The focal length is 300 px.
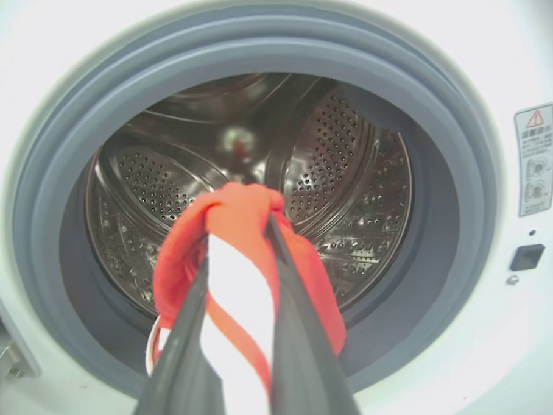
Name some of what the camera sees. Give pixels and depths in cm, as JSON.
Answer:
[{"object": "steel drum", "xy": [352, 173], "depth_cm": 65.3}]

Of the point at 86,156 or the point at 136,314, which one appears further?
the point at 136,314

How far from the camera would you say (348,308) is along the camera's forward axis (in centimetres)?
35.0

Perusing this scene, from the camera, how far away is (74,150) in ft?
0.511

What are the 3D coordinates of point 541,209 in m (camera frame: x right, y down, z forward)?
(0.193, 0.002, 0.225)

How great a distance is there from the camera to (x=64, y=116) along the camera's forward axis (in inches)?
5.79

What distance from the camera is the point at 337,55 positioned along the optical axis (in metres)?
0.153

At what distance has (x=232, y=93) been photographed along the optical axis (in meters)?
0.522

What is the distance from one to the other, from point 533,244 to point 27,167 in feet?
1.168

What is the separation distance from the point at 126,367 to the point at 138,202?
16.17 inches

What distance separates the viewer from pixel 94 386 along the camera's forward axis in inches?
9.73

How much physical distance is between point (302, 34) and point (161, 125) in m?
0.449

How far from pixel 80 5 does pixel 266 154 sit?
47.2 centimetres

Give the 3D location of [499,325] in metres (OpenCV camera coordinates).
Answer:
(0.201, 0.107, 0.280)

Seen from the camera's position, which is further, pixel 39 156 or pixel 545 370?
pixel 545 370

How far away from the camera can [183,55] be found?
143 millimetres

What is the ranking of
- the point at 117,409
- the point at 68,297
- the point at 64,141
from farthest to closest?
the point at 117,409, the point at 68,297, the point at 64,141

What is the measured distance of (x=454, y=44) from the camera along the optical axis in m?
0.162
